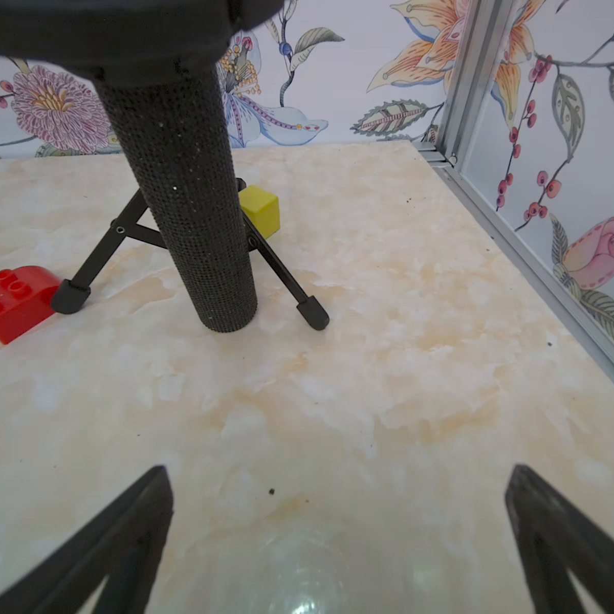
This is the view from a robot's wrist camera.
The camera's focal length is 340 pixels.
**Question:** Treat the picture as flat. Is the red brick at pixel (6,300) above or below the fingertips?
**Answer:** above

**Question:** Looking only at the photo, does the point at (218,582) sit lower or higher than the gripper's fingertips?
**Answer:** lower

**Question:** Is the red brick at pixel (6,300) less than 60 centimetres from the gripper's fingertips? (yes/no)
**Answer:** yes

